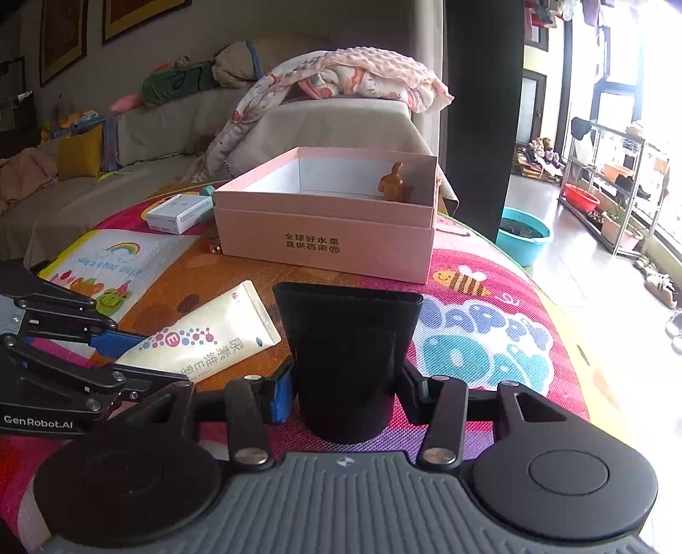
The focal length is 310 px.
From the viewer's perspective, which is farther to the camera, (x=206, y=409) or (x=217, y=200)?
(x=217, y=200)

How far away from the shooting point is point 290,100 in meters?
0.510

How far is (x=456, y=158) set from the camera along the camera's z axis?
925 mm

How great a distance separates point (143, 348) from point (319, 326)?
0.394 ft

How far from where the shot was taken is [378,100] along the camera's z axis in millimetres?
487

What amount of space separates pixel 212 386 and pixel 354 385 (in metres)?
0.107

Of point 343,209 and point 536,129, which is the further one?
point 536,129

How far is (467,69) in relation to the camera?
0.732 metres

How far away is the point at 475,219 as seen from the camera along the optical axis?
3.499ft

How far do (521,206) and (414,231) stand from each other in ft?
7.043

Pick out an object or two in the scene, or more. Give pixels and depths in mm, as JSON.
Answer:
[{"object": "teal basin", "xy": [523, 243], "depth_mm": 1201}, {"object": "blanket", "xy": [341, 76], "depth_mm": 468}, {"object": "black nozzle", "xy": [346, 358], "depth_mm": 110}, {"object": "small brown figurine", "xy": [394, 183], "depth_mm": 363}]

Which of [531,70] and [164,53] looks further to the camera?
[531,70]

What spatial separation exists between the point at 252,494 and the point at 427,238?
0.218 meters

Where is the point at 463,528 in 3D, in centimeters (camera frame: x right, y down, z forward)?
(1.9, 3.9, 3.7)

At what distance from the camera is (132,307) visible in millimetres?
237

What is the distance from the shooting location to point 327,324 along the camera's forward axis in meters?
0.106

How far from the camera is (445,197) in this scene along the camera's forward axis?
1.582 ft

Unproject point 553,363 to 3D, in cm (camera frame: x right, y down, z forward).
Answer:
(15.8, 5.8, 19.7)
